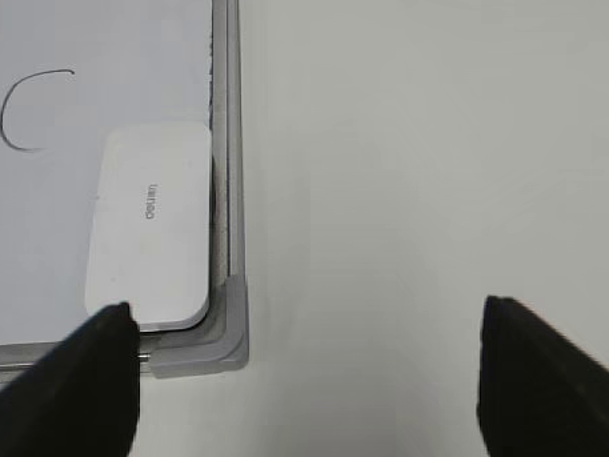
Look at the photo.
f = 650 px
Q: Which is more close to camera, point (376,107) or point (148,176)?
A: Point (148,176)
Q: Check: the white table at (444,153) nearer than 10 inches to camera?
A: Nope
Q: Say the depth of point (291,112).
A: 17.0 inches
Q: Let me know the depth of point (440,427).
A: 12.6 inches
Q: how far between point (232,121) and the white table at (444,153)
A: 5.4 inches
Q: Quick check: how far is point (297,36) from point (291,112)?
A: 2.9 inches
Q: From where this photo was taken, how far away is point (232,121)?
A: 16.4 inches
